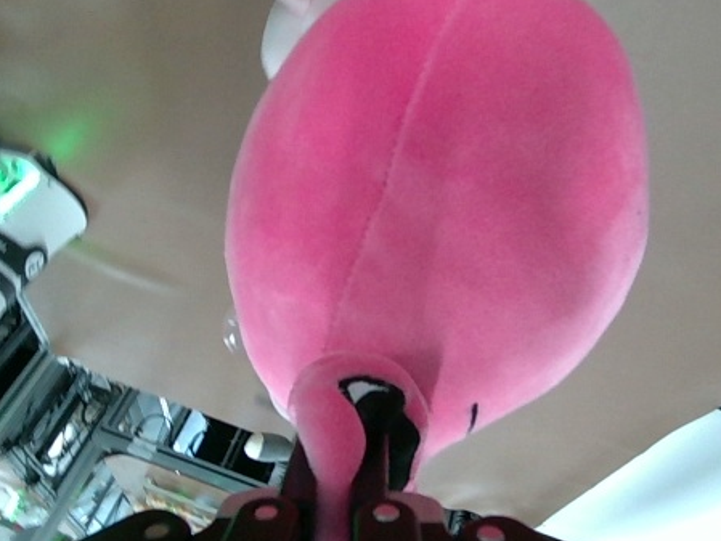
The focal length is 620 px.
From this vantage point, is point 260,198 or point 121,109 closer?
point 260,198

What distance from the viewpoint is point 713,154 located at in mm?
537

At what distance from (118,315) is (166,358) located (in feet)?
0.49

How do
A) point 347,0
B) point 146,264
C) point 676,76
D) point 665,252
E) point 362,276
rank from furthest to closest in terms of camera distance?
1. point 146,264
2. point 665,252
3. point 676,76
4. point 347,0
5. point 362,276

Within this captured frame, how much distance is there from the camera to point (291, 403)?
14.7 cm

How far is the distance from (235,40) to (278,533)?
58.1 cm

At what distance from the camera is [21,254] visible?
2.853ft

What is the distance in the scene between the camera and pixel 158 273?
1.05 m

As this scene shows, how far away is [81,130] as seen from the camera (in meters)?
0.81

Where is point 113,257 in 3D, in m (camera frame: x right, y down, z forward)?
(-0.416, -0.022, 1.058)

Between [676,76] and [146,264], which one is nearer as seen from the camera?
[676,76]

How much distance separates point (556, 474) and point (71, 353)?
1132 mm

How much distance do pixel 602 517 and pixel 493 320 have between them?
1.27 meters

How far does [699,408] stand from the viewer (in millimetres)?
844

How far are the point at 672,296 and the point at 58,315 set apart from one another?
3.911 feet

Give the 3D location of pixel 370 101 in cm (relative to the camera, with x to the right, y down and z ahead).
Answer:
(0.3, -4.6, 16.7)

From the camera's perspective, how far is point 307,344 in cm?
15.8

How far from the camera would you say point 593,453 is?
1046 mm

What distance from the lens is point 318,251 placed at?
0.526 feet

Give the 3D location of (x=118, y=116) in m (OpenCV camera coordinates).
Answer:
(-0.297, -0.189, 0.766)

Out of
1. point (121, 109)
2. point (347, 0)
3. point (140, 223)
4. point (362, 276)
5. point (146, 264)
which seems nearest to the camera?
point (362, 276)

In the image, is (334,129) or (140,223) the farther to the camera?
(140,223)

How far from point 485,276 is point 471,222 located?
0.59 inches
